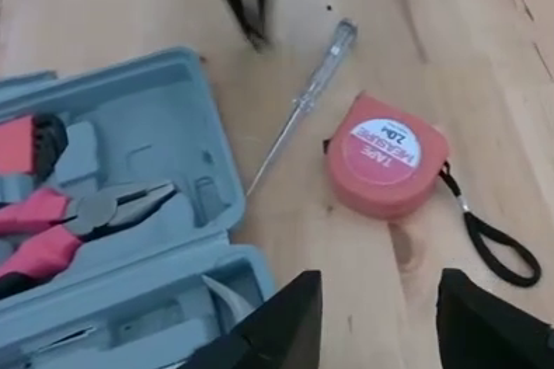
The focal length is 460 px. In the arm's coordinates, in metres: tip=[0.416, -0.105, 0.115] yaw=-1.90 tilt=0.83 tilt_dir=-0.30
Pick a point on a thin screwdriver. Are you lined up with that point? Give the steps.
Thin screwdriver: at (300, 97)
Where the gripper would land if lowered straight down: (362, 363)
Error right in the image ≈ -0.035 m
Error up in the image ≈ 0.154 m
Image right, in the arm's axes = (cos(yaw), sin(yaw)) = (cos(-1.90), sin(-1.90)) = (-0.323, -0.946)
Image up, in the arm's axes = (-sin(yaw), cos(yaw)) = (0.946, -0.323)
Move = error right × image right + error up × image up = -0.035 × (-0.323, -0.946) + 0.154 × (0.946, -0.323) = (0.157, -0.017) m
Target = tip + move = (0.416, -0.105) + (0.157, -0.017) = (0.573, -0.122) m
Distance to move = √(0.157² + (-0.017)²) = 0.158 m
Lined up (within 0.02 m)? 0.158 ≥ 0.02, so no
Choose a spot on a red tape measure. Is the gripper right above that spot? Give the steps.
Red tape measure: at (383, 156)
Where the gripper would land if lowered straight down: (362, 363)
Error right in the image ≈ 0.012 m
Error up in the image ≈ 0.100 m
Image right, in the arm's axes = (cos(yaw), sin(yaw)) = (cos(-1.90), sin(-1.90)) = (-0.323, -0.946)
Image up, in the arm's axes = (-sin(yaw), cos(yaw)) = (0.946, -0.323)
Move = error right × image right + error up × image up = 0.012 × (-0.323, -0.946) + 0.100 × (0.946, -0.323) = (0.091, -0.044) m
Target = tip + move = (0.416, -0.105) + (0.091, -0.044) = (0.507, -0.149) m
Distance to move = √(0.091² + (-0.044)²) = 0.101 m
Lined up (within 0.02 m)? 0.101 ≥ 0.02, so no
